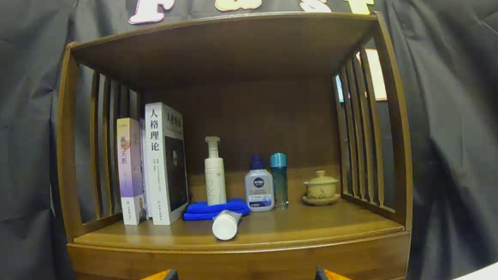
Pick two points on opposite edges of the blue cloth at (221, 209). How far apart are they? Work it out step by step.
Real span: about 13.3 cm
Edges: (184, 212), (247, 207)
Span in pixels = sqrt((247 - 184)^2 + (212 - 207)^2) = 63 px
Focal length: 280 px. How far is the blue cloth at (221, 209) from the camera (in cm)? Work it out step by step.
Distance from the camera = focal length * real span / span in pixels = 280 * 13.3 / 63 = 59.1 cm
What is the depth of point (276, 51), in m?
0.53
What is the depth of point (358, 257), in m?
0.36
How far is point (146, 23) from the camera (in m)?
1.14
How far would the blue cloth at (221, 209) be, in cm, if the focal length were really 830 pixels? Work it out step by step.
Distance from the camera = focal length * real span / span in pixels = 830 * 13.3 / 63 = 175.2 cm
